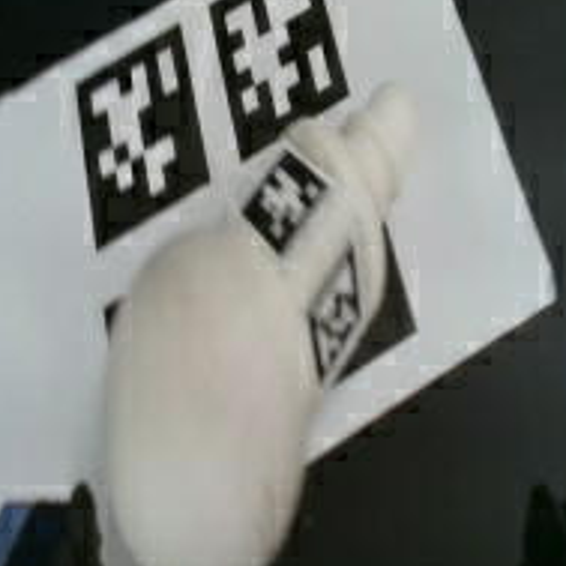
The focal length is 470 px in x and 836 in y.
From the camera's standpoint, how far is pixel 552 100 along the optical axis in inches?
7.46

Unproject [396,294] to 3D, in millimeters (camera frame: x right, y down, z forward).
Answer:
(42, 3, 176)

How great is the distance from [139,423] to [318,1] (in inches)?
5.28

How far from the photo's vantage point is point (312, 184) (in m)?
0.147

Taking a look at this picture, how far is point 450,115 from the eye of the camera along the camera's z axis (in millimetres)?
191

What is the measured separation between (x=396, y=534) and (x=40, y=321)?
14.1cm

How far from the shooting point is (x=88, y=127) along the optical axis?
7.99 inches

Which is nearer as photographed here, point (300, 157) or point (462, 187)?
point (300, 157)

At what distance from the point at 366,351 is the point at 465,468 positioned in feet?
0.130

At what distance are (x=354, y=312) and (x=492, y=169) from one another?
0.075 m

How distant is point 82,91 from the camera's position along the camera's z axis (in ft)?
0.680

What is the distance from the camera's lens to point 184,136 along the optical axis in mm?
198

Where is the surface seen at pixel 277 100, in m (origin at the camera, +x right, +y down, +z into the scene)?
(-0.003, -0.043, 0.198)

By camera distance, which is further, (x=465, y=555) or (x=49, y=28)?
(x=49, y=28)

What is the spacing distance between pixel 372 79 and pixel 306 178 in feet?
0.213

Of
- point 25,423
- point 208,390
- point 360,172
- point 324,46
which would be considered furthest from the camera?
point 324,46

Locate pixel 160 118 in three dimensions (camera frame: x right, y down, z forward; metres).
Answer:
(-0.052, -0.039, 0.201)

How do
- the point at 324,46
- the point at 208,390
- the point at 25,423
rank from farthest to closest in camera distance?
the point at 324,46 → the point at 25,423 → the point at 208,390

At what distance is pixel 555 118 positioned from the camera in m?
0.188

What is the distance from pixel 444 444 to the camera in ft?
0.535

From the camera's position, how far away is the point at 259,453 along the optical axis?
0.410ft

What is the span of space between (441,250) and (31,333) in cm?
15.9

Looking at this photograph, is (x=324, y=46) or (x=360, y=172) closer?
(x=360, y=172)
